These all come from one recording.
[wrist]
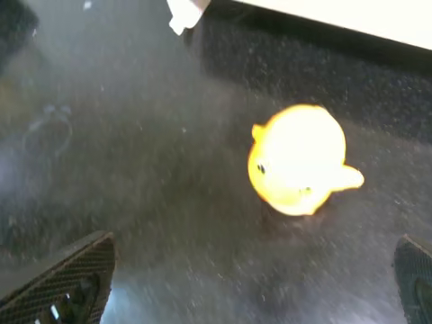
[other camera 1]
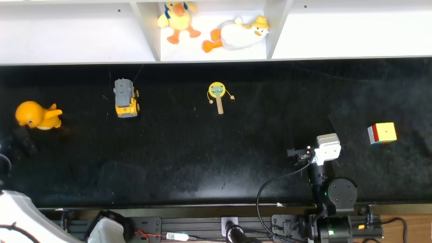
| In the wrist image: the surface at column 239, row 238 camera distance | 286 mm |
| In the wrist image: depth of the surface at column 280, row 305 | 255 mm |
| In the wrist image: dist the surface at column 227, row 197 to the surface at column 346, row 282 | 137 mm |
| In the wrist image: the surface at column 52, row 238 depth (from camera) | 325 mm |
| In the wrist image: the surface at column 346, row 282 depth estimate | 251 mm |
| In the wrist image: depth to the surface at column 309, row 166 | 202 mm |
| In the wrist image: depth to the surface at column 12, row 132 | 399 mm |
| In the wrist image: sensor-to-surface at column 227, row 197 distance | 305 mm |
